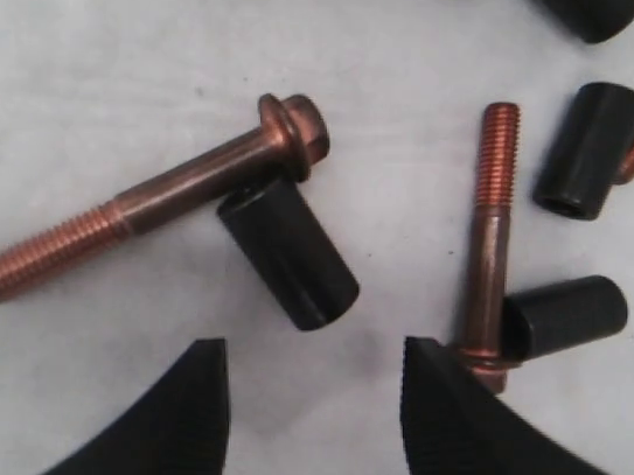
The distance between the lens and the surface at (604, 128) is 15.9 centimeters.
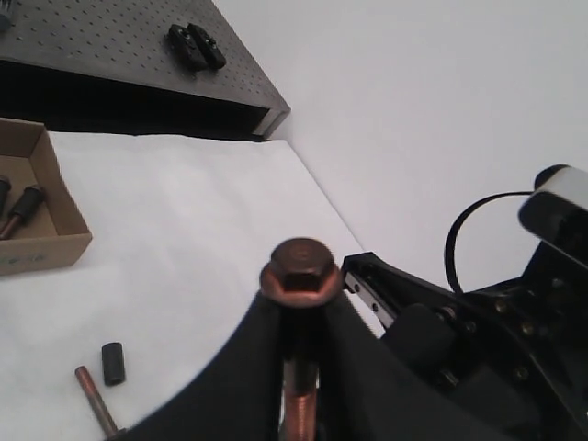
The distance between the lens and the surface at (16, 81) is 53.2 centimeters.
